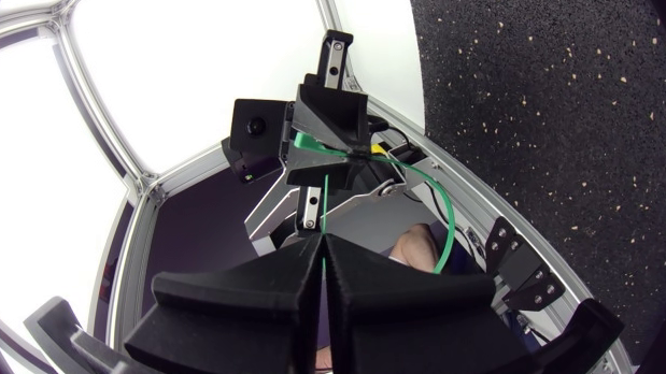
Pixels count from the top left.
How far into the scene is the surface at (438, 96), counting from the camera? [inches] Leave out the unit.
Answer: 14.0
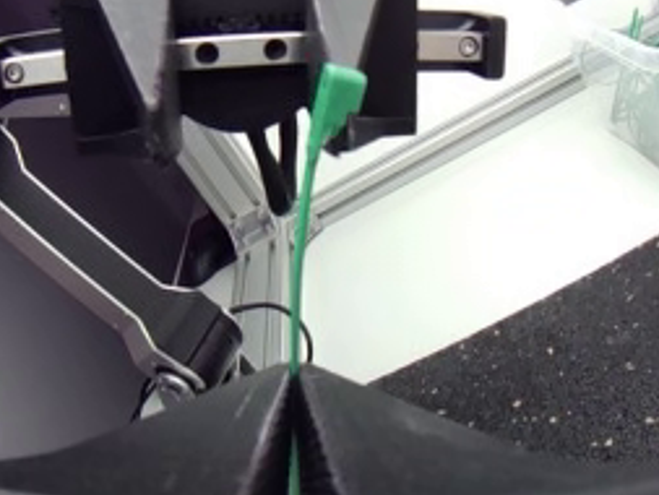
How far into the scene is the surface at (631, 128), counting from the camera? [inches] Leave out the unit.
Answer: 22.3
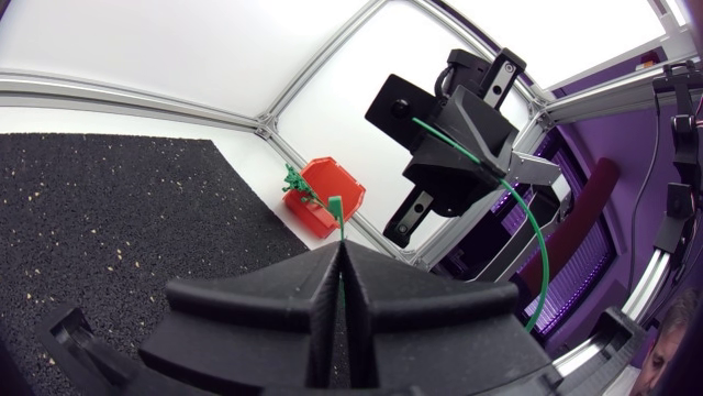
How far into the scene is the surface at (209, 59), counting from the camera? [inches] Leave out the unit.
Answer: 18.3
